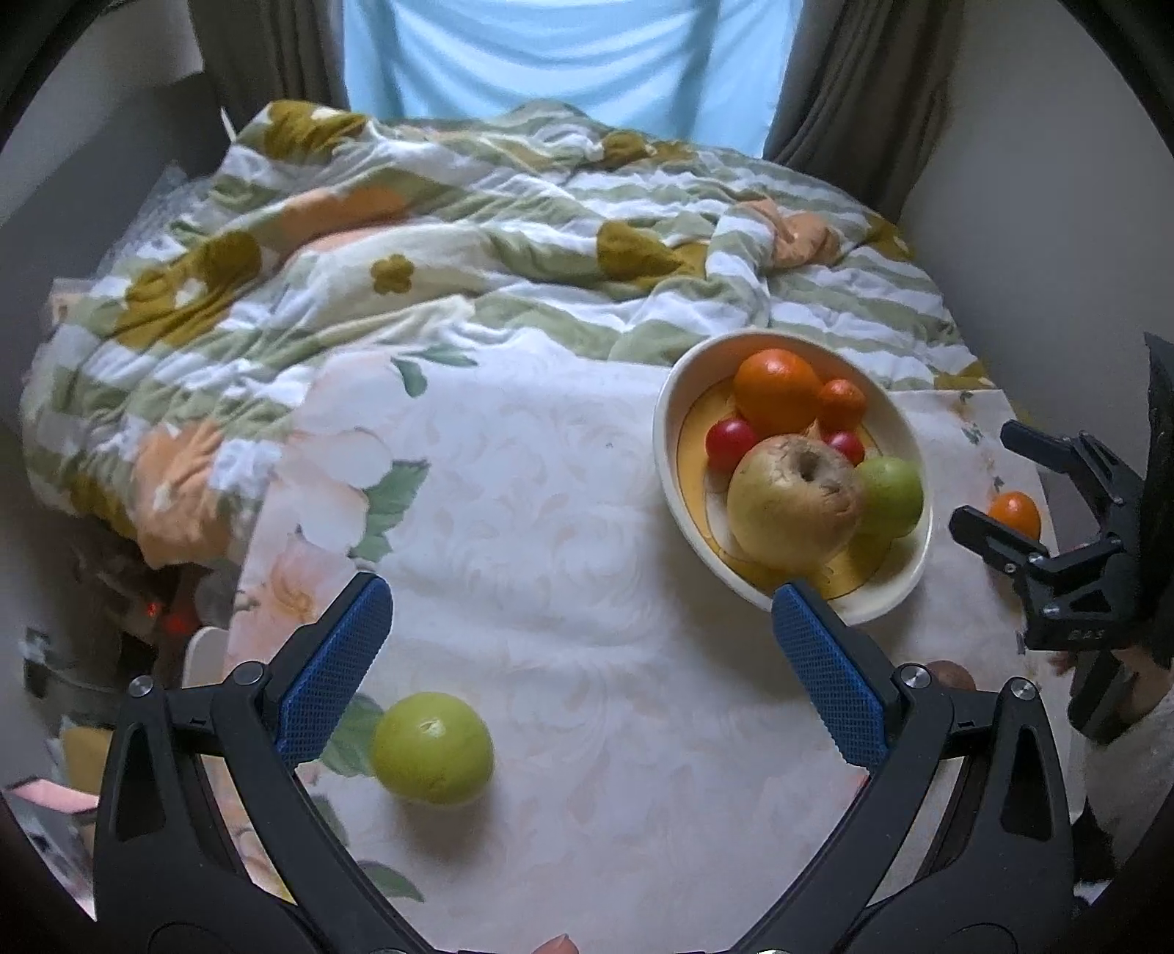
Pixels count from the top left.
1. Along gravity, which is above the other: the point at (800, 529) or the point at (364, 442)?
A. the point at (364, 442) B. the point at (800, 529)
B
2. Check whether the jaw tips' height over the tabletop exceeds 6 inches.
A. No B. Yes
A
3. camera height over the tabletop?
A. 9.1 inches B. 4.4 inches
A
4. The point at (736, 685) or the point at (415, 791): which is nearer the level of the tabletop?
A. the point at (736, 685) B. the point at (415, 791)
A
